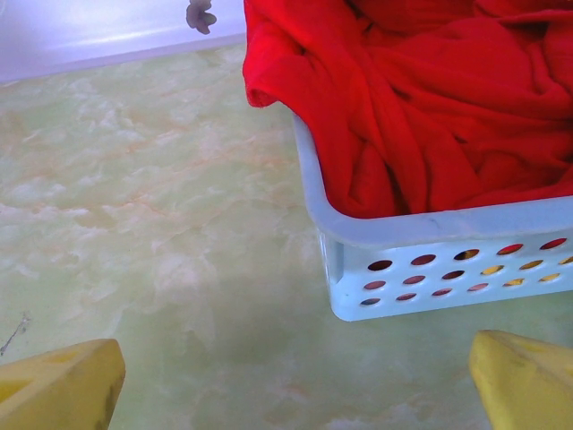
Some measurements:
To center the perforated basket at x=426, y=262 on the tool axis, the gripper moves 1.8 inches right and 0.3 inches up.
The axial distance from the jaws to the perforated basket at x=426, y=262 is 1.3 inches.
